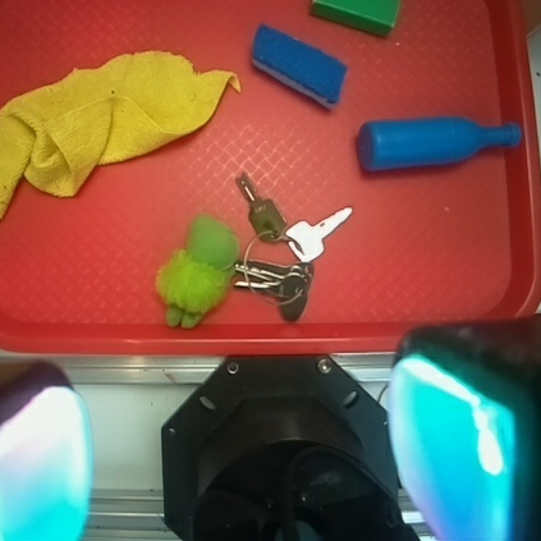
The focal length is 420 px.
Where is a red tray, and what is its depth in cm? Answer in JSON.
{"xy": [457, 271], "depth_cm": 32.2}
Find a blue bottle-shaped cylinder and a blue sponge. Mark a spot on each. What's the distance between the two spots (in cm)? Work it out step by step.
Blue bottle-shaped cylinder: at (432, 142), depth ~ 30.3 cm
Blue sponge: at (299, 63), depth ~ 31.8 cm
Offset across the image ~ 11.4 cm
Depth offset = 31.8 - 30.3 = 1.5 cm
Distance = sqrt(offset across the image**2 + depth offset**2) = sqrt(11.4**2 + 1.5**2) = 11.5 cm
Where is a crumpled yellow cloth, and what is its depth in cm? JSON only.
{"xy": [83, 125], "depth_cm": 30.4}
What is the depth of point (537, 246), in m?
0.31
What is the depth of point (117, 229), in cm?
32.0
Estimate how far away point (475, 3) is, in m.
0.34
